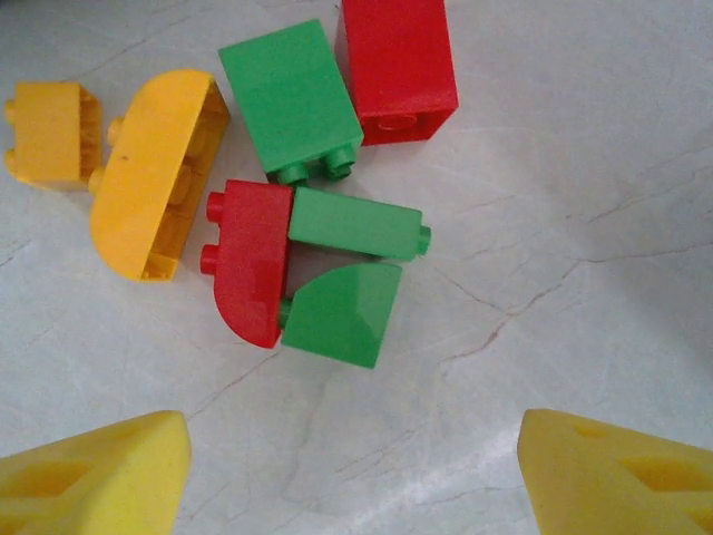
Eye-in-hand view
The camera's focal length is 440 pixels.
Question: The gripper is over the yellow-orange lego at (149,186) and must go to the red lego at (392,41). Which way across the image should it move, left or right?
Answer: Right

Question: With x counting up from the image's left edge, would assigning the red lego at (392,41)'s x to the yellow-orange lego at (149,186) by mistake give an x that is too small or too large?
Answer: Too large

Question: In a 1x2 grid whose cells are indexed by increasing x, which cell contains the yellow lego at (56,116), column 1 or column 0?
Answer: Column 0

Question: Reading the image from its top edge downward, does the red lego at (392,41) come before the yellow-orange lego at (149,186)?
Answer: Yes

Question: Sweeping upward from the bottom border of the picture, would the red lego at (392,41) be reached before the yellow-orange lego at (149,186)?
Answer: No

